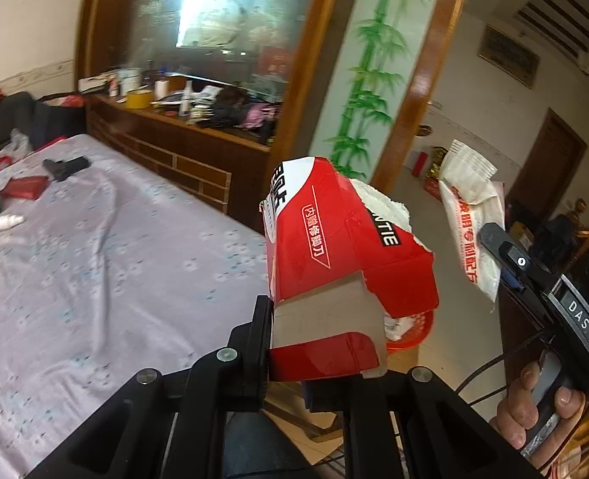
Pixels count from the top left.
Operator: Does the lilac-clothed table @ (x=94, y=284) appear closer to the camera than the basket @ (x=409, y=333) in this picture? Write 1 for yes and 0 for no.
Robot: 1
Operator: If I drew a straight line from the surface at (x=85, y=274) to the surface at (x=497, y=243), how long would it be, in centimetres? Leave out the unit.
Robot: 51.8
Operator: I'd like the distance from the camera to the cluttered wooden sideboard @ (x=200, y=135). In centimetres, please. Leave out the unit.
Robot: 65.9
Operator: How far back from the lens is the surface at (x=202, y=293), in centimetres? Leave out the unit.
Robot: 37.2
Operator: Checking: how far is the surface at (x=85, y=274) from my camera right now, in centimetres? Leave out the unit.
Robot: 32.0
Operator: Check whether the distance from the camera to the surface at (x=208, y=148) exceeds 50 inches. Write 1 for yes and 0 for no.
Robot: 0
